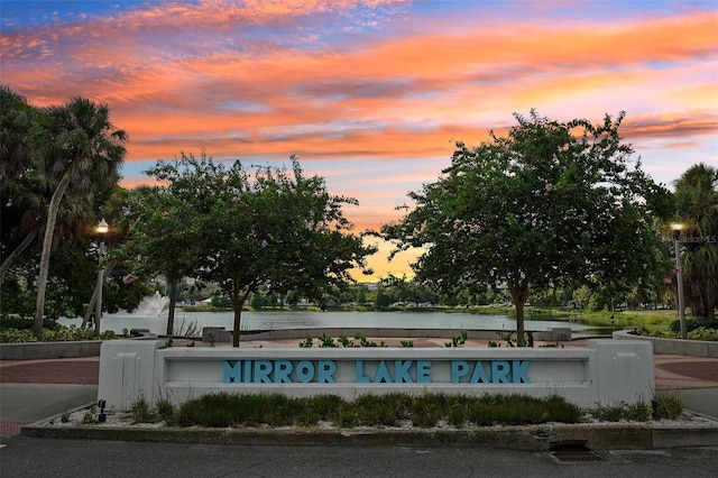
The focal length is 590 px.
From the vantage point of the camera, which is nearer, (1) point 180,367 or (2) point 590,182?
(1) point 180,367

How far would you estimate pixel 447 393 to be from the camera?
9.59m

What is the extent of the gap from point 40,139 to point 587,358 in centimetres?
2194

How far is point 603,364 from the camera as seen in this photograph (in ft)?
31.7

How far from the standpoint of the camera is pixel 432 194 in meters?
14.7

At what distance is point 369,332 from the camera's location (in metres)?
29.8

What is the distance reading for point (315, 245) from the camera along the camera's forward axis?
48.5 feet

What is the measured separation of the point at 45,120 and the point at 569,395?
2231 centimetres

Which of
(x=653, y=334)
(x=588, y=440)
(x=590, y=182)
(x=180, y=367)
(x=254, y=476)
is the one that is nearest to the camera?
(x=254, y=476)

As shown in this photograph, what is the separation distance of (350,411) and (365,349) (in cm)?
130

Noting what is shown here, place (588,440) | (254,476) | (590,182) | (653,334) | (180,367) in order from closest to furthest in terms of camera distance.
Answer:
(254,476), (588,440), (180,367), (590,182), (653,334)

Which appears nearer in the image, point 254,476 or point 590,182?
point 254,476

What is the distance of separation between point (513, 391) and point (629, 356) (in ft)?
6.59

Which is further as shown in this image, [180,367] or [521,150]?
[521,150]

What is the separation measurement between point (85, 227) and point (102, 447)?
74.1 ft

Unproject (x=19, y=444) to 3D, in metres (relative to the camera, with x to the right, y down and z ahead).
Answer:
(-4.76, 2.88, 8.23)

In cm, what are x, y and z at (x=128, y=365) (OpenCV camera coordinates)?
(-379, 208, 967)

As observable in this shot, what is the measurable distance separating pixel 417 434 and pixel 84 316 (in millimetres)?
29555

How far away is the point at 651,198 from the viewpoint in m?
13.8

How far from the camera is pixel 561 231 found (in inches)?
524

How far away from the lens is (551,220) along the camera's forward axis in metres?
13.2

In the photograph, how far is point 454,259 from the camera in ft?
46.9

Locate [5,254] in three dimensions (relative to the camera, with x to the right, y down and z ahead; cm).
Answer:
(-1815, 78, 3012)
